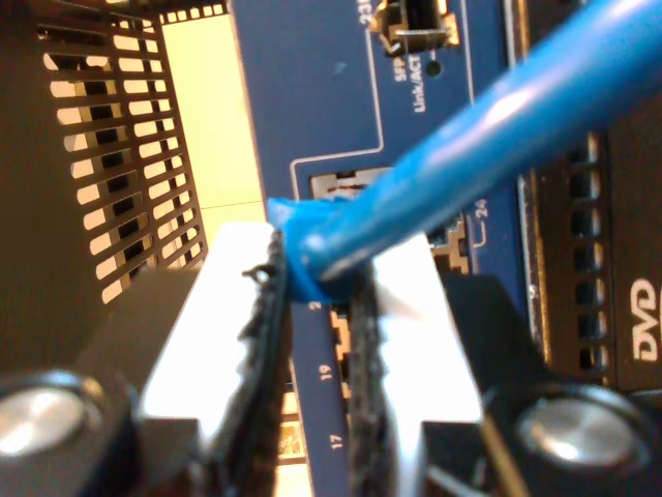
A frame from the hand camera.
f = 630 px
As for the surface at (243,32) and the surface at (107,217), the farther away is the surface at (107,217).
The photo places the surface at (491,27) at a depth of 4.0 inches.
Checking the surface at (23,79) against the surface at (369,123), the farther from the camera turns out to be the surface at (23,79).
